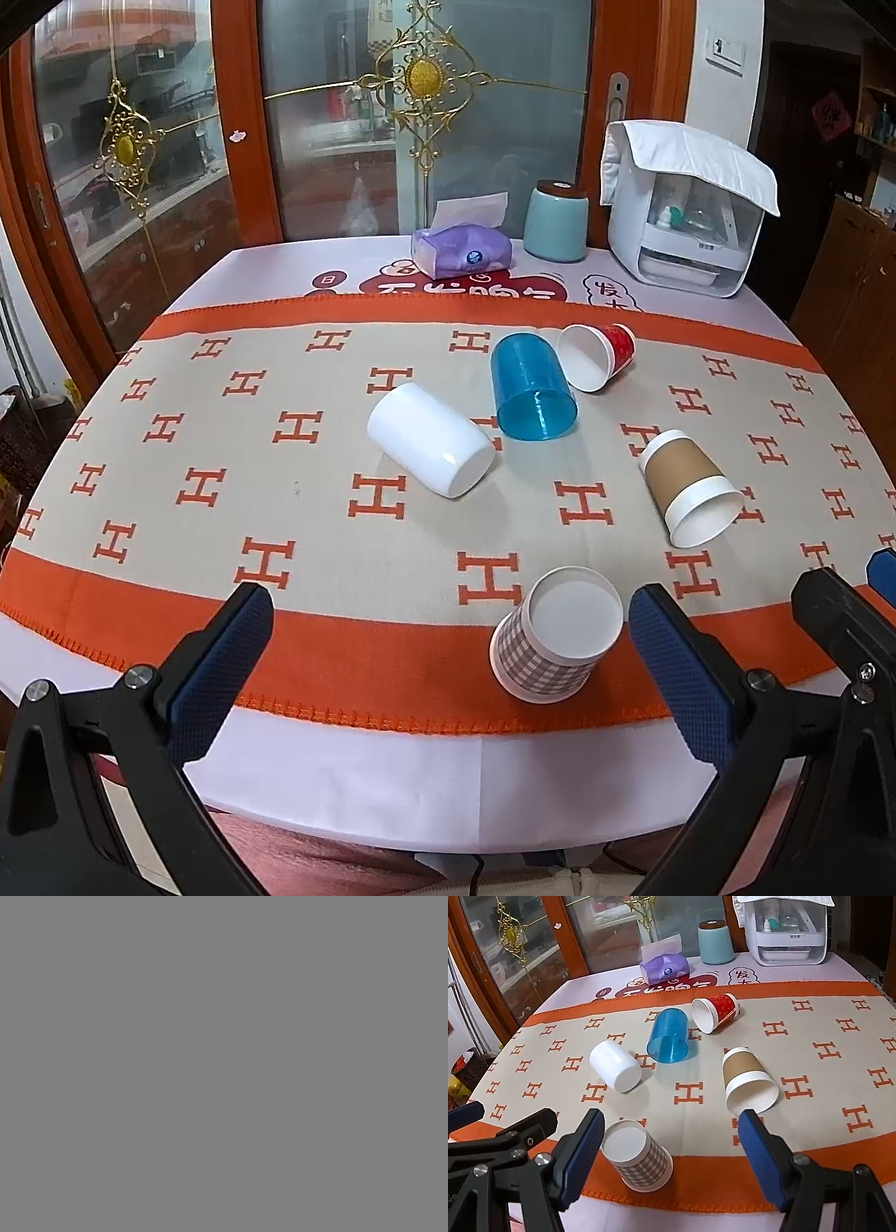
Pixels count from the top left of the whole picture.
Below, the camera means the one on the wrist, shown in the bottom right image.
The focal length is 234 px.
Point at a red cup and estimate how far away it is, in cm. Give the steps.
Position in the image: (721, 1009)
Edge pixels: (713, 997), (718, 1027)
Apparent size = √((718 − 713)² + (1027 − 997)²) = 30 px
True size ≈ 5.9 cm
Depth = focal length × true size / apparent size = 234 × 5.9 / 30 = 46.0 cm
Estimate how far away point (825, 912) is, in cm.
48.5
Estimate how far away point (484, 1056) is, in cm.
127.2
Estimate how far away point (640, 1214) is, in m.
0.24
